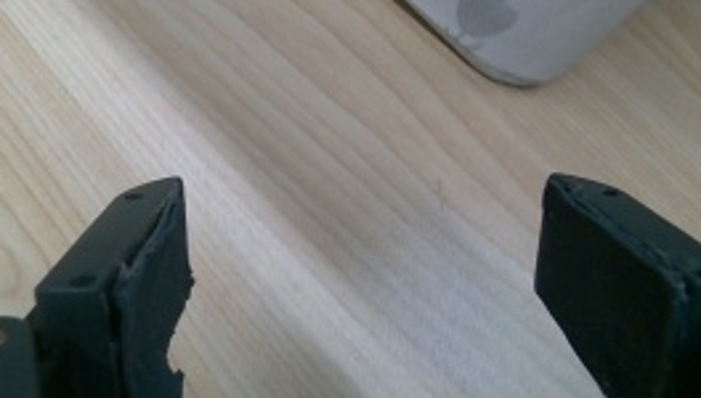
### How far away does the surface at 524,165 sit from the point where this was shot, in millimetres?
I'd say 184 millimetres.

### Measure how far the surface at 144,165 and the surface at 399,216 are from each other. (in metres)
approx 0.072 metres

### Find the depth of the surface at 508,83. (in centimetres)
The depth is 19.4 centimetres.

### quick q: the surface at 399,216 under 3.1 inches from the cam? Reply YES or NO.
NO

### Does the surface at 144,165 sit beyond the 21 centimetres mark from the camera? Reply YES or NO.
NO

